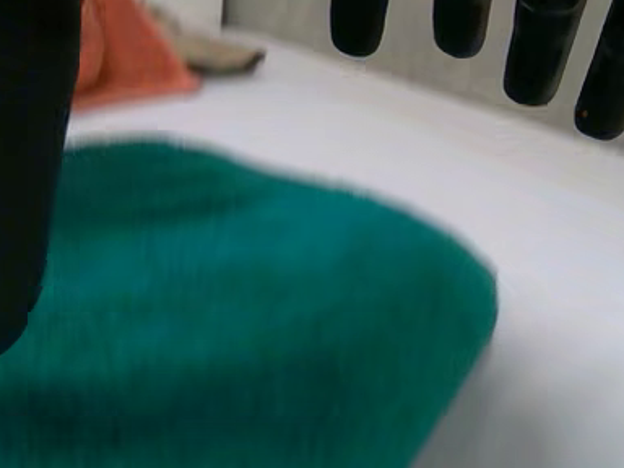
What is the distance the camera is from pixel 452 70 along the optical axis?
710 millimetres

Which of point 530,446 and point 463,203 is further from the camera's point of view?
point 463,203

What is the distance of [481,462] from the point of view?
19.6 cm

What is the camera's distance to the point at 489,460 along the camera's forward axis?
0.647 ft

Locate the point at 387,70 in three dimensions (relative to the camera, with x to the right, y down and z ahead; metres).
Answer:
(0.090, -0.192, 0.769)

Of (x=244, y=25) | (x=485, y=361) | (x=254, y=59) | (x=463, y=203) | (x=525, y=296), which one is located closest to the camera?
(x=485, y=361)

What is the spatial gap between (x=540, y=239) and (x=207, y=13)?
26.59 inches

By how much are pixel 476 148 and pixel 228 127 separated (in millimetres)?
201

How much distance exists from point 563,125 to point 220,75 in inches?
13.37

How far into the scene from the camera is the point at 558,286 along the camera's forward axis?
0.31 m

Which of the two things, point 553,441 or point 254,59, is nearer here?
point 553,441

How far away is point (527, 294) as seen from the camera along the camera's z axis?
0.983ft

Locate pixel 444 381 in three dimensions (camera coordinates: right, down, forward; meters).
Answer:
(0.041, 0.046, 0.194)

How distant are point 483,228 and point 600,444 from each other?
0.565 ft

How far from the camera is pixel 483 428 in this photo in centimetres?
21.1

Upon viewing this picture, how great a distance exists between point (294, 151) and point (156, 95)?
138 mm

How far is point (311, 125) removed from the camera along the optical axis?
0.51m

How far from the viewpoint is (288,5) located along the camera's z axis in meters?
0.85

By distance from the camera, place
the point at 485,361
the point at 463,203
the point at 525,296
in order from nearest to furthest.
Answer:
the point at 485,361 → the point at 525,296 → the point at 463,203

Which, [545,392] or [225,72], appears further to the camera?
[225,72]

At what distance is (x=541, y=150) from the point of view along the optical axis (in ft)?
1.82

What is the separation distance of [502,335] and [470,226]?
0.11 metres

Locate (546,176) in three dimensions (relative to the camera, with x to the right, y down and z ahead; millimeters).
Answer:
(179, -44, 485)
